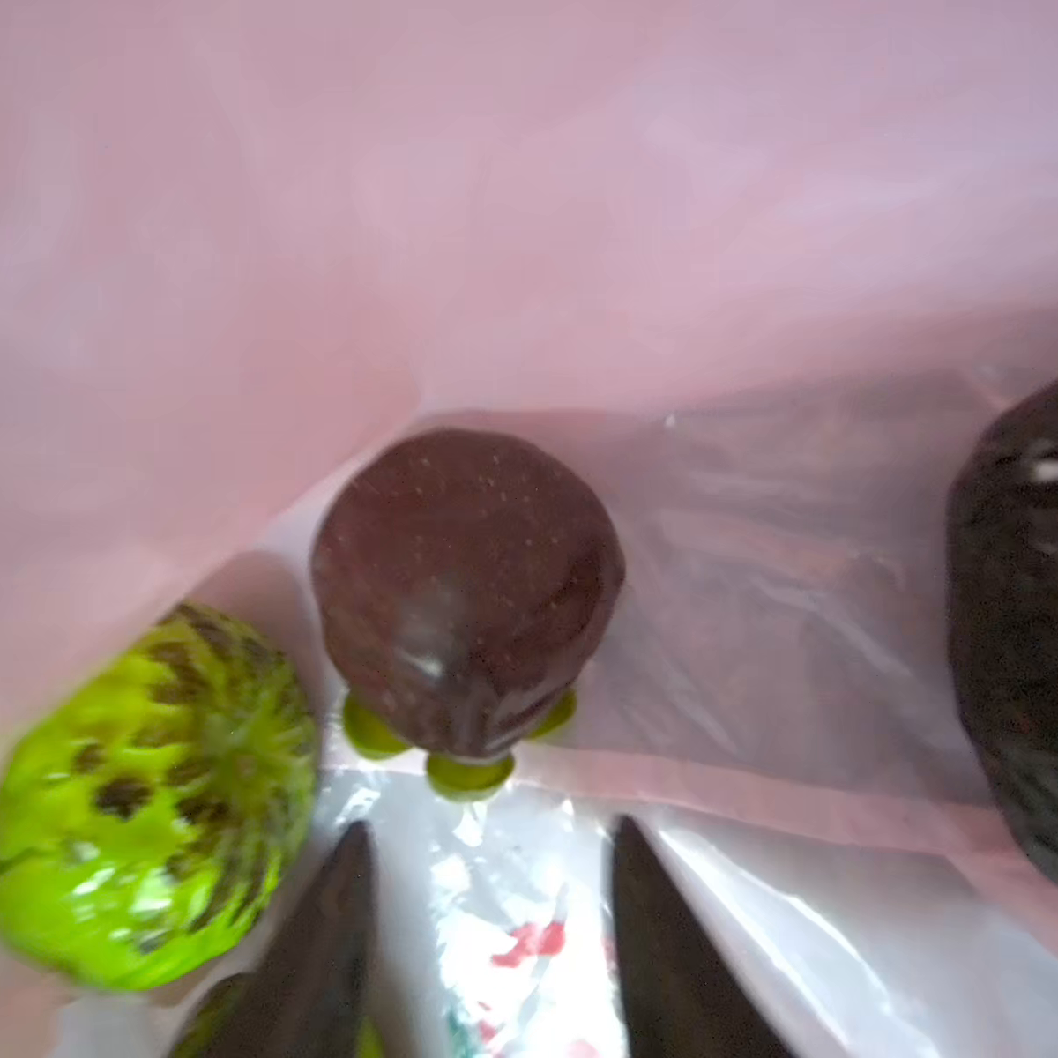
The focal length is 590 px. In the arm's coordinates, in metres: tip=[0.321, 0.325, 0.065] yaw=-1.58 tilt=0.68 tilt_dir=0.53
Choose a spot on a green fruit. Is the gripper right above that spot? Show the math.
Green fruit: pixel (143, 828)
Where the gripper would land: (560, 763)
Offset right in the picture ~ -0.067 m
Offset up in the picture ~ -0.004 m
Picture right, in the arm's axes = (cos(yaw), sin(yaw)) = (cos(-1.58), sin(-1.58)) = (-0.009, -1.000)
Picture up, in the arm's axes = (-sin(yaw), cos(yaw)) = (1.000, -0.009)
Move = offset right * picture right + offset up * picture up = -0.067 * (-0.009, -1.000) + (-0.004) * (1.000, -0.009) = (-0.003, 0.067) m
Target = tip + move = (0.321, 0.325) + (-0.003, 0.067) = (0.318, 0.392) m
Distance to move = sqrt((-0.003)**2 + 0.067**2) = 0.067 m
Lined up (within 0.02 m)? 0.067 >= 0.02, so no
